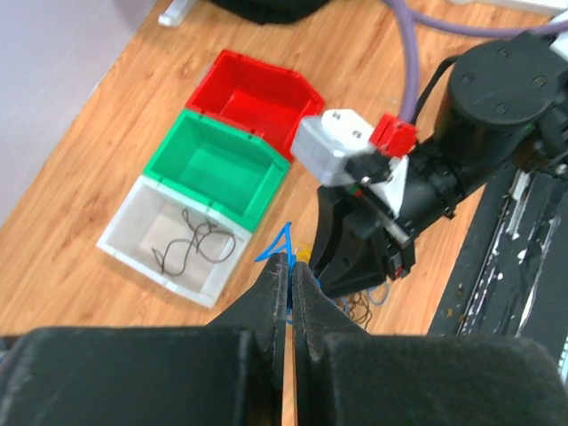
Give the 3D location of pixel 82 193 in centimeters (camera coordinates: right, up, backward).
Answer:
(-34.8, 3.4, -66.7)

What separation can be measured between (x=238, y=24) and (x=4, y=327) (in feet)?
2.165

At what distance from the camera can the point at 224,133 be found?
1.875 feet

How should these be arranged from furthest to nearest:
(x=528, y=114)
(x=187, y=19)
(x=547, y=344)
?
1. (x=187, y=19)
2. (x=547, y=344)
3. (x=528, y=114)

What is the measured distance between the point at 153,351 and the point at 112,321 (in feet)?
2.050

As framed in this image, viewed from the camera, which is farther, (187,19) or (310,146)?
(187,19)

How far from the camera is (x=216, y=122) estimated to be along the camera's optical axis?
0.572 metres

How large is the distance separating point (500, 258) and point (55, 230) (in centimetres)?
70.1

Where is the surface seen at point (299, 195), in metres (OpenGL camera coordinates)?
(0.024, 0.027, -0.599)

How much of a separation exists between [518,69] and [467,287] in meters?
0.372

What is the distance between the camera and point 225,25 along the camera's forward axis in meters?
0.734

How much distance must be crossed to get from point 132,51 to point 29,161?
11.12 inches

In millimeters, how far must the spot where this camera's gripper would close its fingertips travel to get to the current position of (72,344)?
118

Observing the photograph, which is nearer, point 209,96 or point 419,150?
point 419,150

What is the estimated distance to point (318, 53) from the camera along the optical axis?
2.225 feet

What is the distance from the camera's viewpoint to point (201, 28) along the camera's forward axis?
74.1cm

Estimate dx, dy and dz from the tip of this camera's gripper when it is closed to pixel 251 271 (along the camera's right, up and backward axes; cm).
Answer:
(-5.1, -6.7, -42.4)

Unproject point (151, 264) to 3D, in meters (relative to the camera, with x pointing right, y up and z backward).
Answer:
(-0.200, -0.077, -0.581)

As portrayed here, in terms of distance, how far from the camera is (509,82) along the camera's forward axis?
214 mm

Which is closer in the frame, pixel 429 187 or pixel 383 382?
pixel 383 382

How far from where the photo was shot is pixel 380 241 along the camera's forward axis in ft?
0.871

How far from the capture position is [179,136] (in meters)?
0.593

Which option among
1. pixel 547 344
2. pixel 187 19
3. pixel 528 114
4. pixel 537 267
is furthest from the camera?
pixel 187 19

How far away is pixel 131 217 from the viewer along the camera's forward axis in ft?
1.879

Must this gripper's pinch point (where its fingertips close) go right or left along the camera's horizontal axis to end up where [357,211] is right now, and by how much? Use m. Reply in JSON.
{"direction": "right", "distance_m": 0.048}

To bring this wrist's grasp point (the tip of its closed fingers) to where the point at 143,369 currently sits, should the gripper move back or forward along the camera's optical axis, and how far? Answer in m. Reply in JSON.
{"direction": "back", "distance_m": 0.117}

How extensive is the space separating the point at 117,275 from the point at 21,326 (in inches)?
6.79
